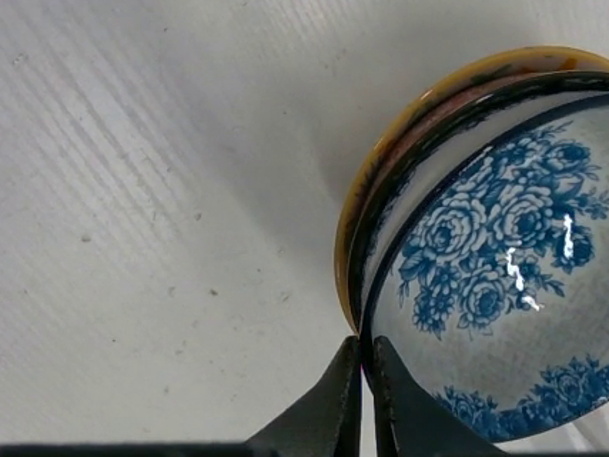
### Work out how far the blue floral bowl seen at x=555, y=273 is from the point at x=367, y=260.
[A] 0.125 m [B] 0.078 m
B

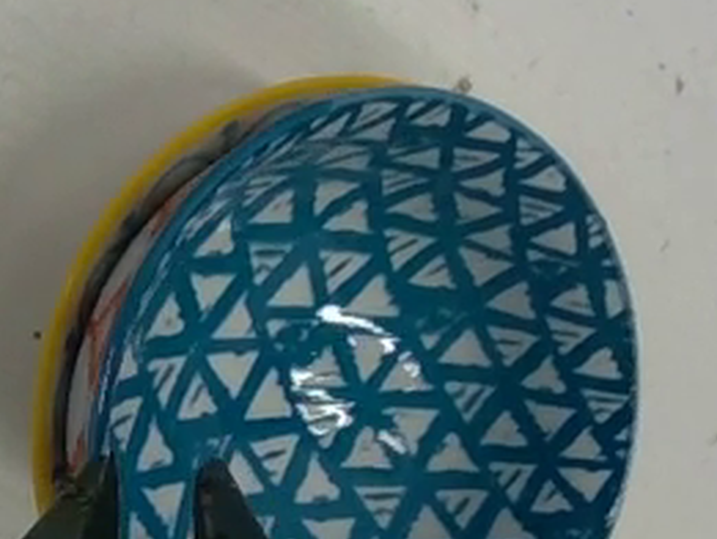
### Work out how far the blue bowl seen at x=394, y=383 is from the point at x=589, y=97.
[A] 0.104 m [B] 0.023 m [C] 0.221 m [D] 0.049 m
A

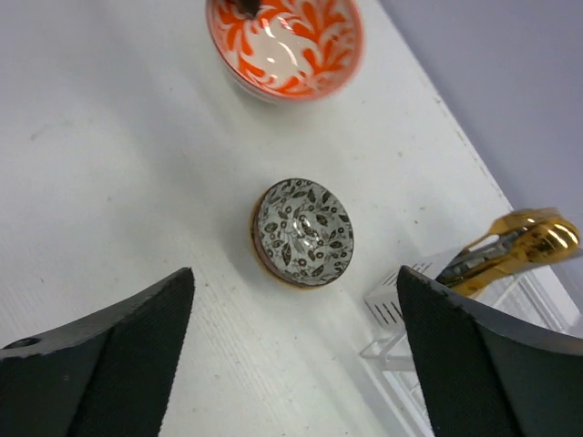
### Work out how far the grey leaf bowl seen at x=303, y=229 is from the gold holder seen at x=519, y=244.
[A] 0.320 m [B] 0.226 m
B

